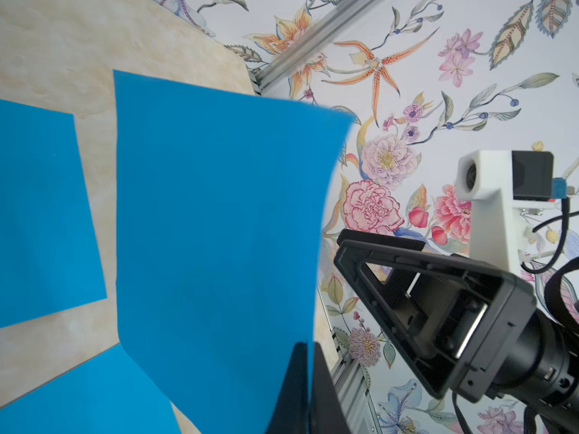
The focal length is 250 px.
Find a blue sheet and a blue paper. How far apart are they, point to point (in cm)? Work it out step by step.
Blue sheet: at (29, 267), depth ≈ 21.1 cm
Blue paper: at (226, 161), depth ≈ 9.4 cm
Difference across the image ≈ 21.6 cm
Depth difference = 21.1 - 9.4 = 11.7 cm
Straight-line distance = sqrt(difference across the image^2 + depth difference^2) = sqrt(21.6^2 + 11.7^2) = 24.6 cm
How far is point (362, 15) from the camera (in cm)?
56.5
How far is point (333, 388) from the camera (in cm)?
7.1
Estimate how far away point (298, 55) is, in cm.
63.4
